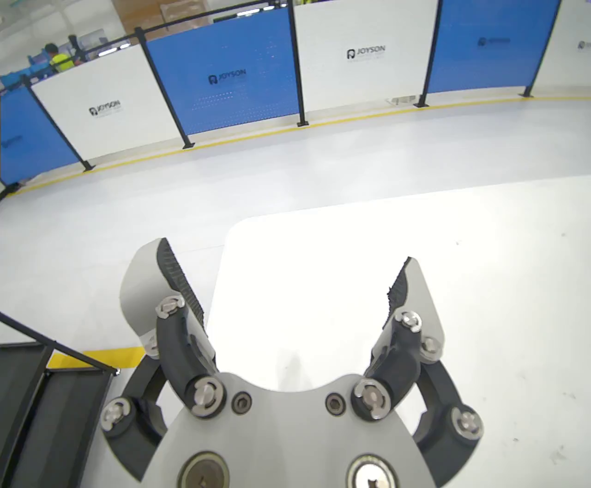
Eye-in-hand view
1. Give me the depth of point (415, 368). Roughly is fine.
Around 7 centimeters.
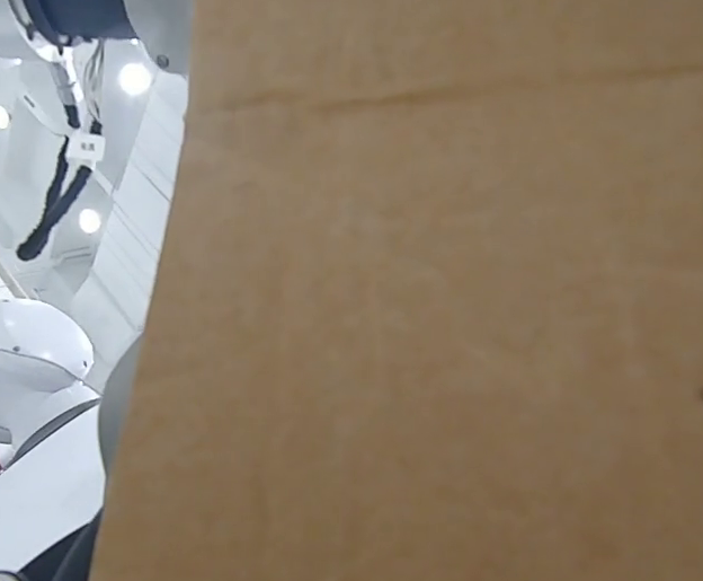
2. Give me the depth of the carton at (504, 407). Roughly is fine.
Around 5 centimeters.
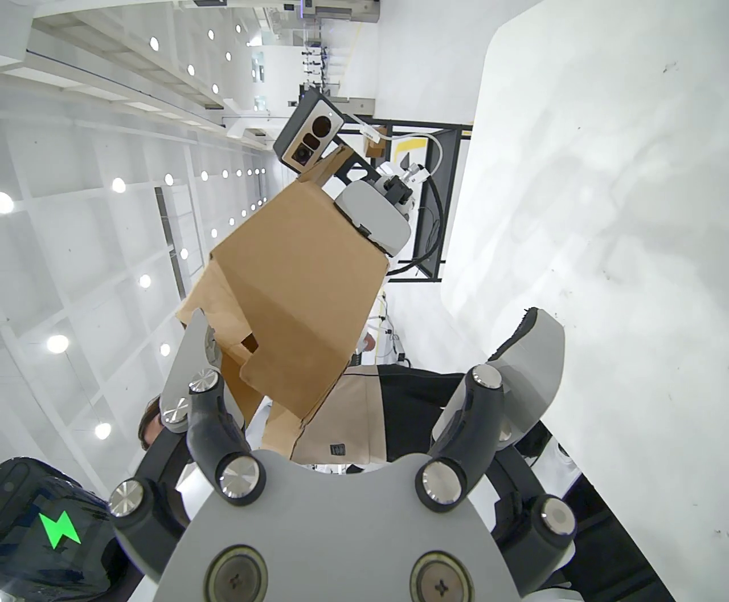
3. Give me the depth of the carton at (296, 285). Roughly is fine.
Around 15 centimeters.
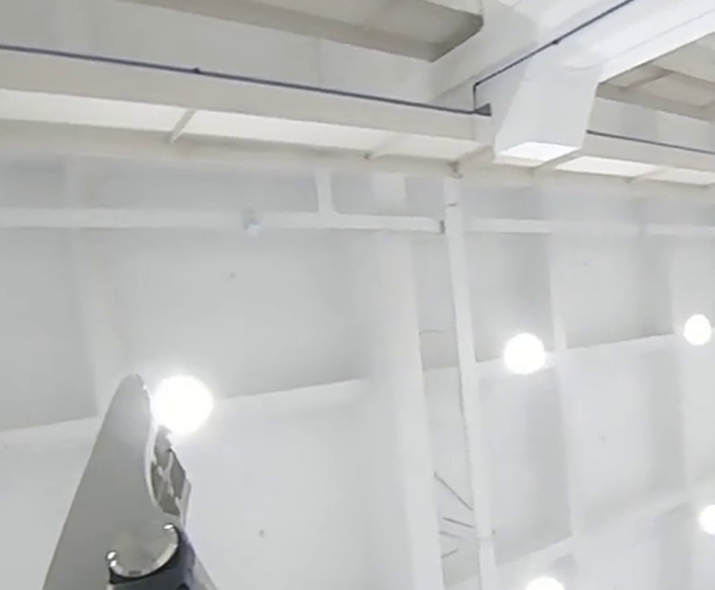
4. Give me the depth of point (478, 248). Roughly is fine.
Around 380 centimeters.
